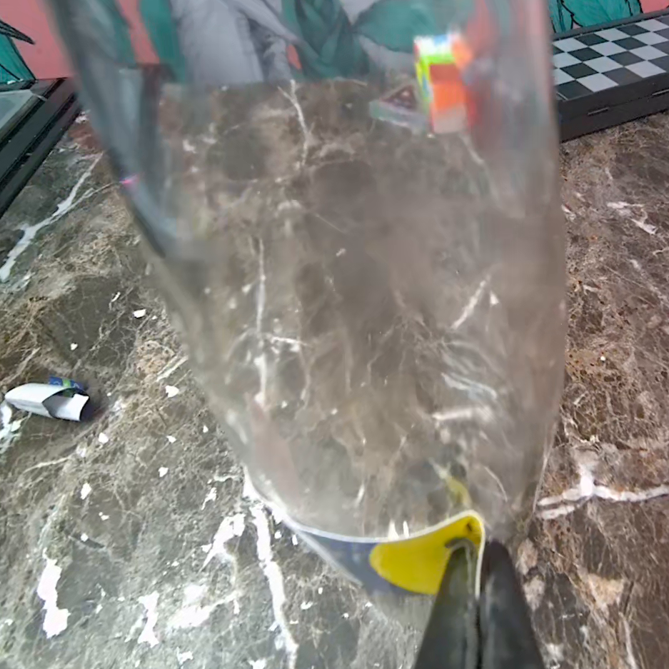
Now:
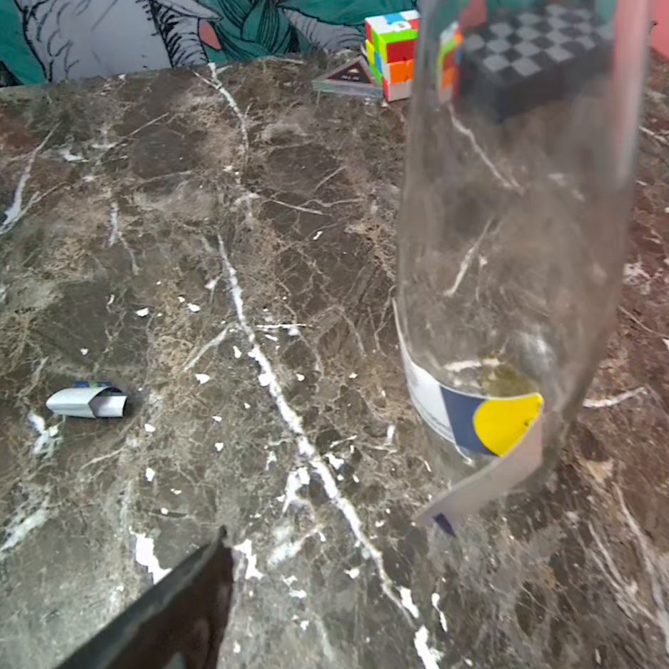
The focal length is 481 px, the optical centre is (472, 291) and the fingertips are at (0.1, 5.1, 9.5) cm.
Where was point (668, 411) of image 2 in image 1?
out of view
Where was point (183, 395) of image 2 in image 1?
[147, 406]
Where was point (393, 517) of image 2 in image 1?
[325, 600]
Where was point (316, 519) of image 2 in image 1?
[236, 583]
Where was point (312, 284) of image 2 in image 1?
[323, 301]
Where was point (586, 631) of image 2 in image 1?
out of view
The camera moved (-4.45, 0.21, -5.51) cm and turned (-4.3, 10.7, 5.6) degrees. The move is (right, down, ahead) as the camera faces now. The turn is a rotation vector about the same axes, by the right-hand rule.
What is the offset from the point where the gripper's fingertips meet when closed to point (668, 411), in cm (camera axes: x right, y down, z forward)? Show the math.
Same point in image 1: out of view, so can't triangulate
Depth ~ 28.9 cm
Right of the camera ~ 11.8 cm
Down from the camera ~ 6.7 cm
Offset = (right, down, depth) - fingertips = (11.8, 6.7, 28.9) - (0.1, 5.1, 9.5) = (11.7, 1.6, 19.4) cm
If I closed now, would that point be between the fingertips? no
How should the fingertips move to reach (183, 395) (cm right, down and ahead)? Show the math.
Same point in image 1: (147, 406)
Lens distortion: small
Corrected for the turn = (147, 406) rotated by (4.3, -10.7, -5.6) degrees = (18, 424)
Shift in x = 18 - 183 = -165 px
Pixels from centre = 18 - 472 = -454 px
Depth = (focal length * move right - pixels from centre * move ahead) / shift = (481 * (-4.45) - (-454) * (-5.51)) / (-165) = (-2140.45 - 2501.54) / (-165) = -4641.99 / (-165) = 28.1 cm
Right of the camera ~ -16.9 cm
Down from the camera ~ 5.6 cm
Offset = (right, down, depth) - fingertips = (-16.9, 5.6, 28.1) - (0.1, 5.1, 9.5) = (-17.0, 0.5, 18.6) cm
If I closed now, would that point be between the fingertips? no
